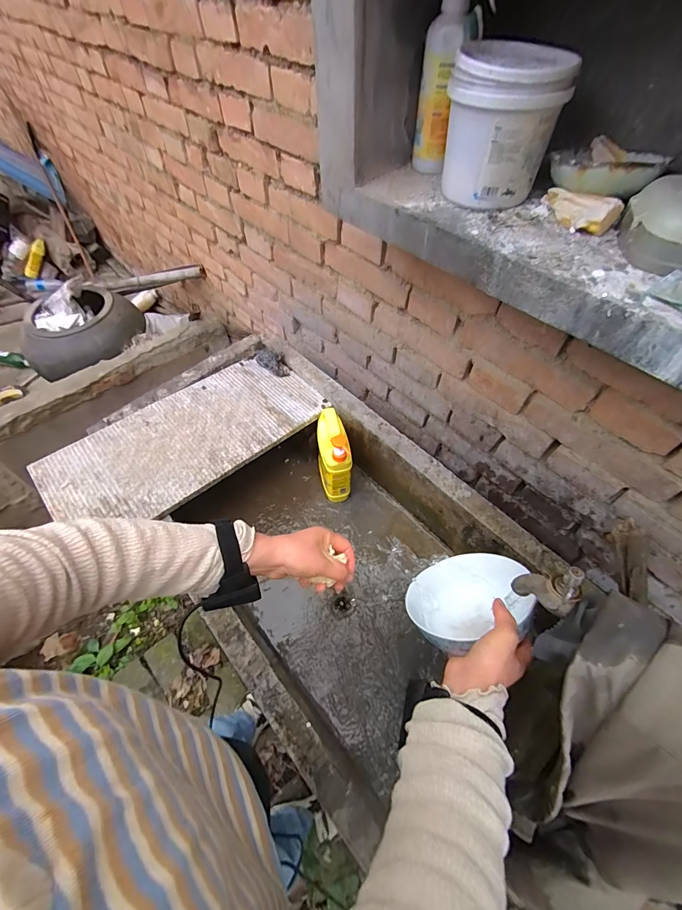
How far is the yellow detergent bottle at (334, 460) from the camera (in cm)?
91.2
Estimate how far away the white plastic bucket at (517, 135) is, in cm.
43.4
